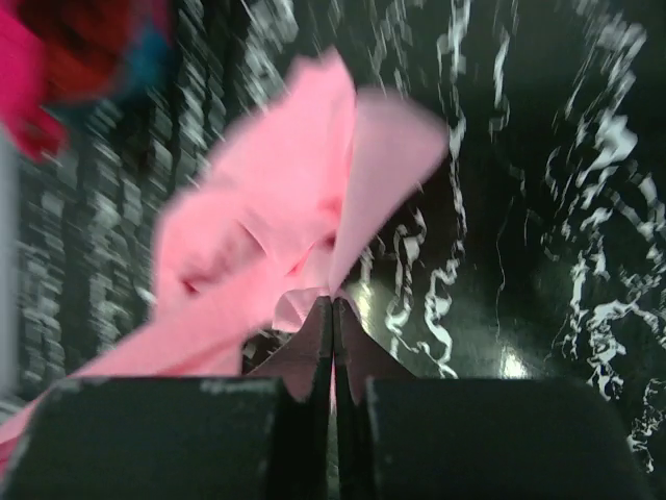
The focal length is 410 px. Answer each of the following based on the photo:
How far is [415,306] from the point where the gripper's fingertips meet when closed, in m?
0.263

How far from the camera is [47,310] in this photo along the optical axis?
2.092 feet

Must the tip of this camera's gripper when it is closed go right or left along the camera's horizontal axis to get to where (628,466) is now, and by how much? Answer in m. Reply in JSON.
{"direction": "right", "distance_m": 0.024}

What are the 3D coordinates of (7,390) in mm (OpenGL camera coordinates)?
(-564, -232, -691)

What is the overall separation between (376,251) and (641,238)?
8.80 inches

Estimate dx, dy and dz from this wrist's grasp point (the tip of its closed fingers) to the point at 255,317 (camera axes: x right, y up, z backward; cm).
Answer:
(-8.7, -4.9, -29.7)

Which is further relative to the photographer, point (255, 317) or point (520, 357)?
point (255, 317)

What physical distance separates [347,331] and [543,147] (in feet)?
1.042

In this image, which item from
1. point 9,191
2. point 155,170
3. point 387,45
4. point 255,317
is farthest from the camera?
point 9,191

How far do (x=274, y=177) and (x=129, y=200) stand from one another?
0.240 metres

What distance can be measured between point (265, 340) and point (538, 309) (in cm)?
28.4

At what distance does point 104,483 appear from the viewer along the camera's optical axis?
3.0 cm

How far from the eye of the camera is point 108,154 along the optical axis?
1.867 feet

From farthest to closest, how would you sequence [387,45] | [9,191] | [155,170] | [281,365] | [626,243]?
[9,191] > [155,170] > [387,45] > [626,243] > [281,365]

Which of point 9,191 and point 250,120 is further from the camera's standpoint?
point 9,191

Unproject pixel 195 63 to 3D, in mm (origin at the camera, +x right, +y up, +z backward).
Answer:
(-176, 237, -501)

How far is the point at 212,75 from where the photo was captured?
490 millimetres

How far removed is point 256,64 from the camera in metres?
0.464

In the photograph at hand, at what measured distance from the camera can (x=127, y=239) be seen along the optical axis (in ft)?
1.834

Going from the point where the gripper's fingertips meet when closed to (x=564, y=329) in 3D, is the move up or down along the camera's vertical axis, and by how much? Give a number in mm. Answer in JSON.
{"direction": "down", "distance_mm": 45}

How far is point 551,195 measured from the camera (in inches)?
13.68

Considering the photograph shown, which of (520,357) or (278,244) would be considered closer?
(520,357)

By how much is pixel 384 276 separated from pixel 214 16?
0.373 m

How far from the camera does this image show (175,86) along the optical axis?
0.515m

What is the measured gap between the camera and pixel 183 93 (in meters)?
0.509

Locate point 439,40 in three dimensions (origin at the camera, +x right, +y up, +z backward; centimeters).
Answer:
(9.7, 20.2, -38.1)

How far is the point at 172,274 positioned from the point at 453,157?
1.166 feet
